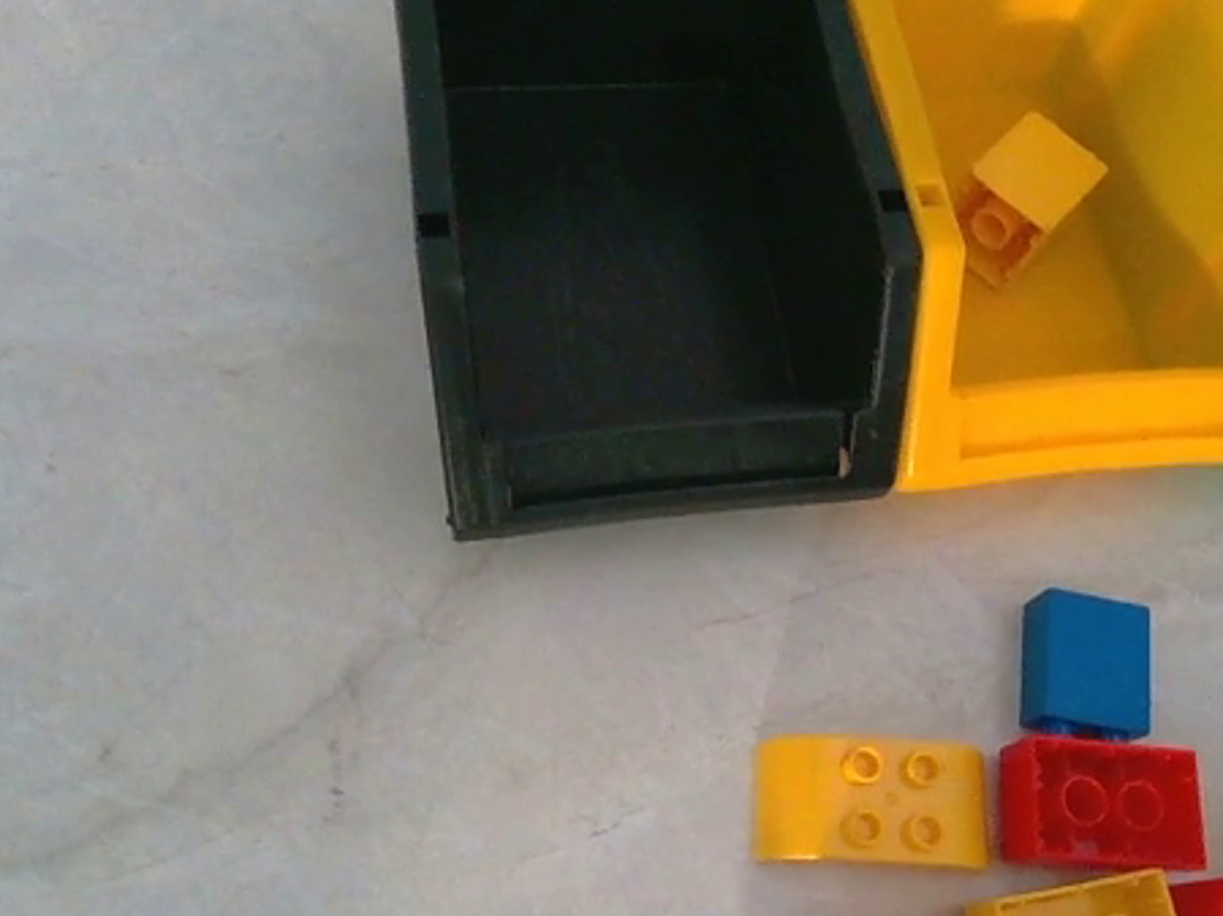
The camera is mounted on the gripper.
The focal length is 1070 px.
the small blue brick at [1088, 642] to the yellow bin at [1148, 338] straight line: 112 mm
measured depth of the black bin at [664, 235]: 341 mm
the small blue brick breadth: 35 mm
